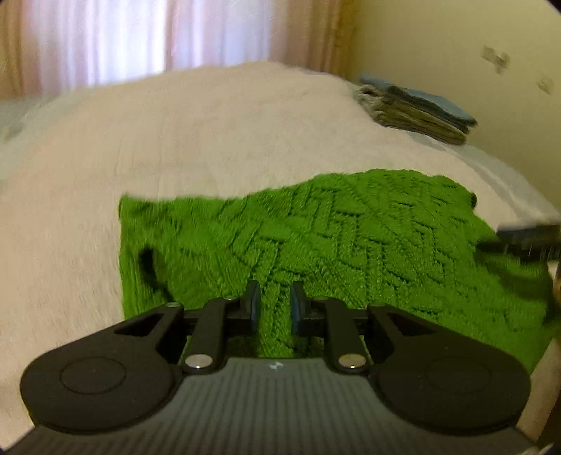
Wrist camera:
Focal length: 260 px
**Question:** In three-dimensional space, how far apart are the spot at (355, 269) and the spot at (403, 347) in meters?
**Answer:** About 0.12 m.

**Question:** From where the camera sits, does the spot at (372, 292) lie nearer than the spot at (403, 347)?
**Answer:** No.

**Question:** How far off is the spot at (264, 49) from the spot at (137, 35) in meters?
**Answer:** About 0.86 m.

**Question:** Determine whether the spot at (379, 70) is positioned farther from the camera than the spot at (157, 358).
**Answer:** Yes.

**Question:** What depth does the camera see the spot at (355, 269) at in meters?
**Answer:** About 0.18 m.

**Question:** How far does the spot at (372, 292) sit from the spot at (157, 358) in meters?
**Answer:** About 0.15 m.

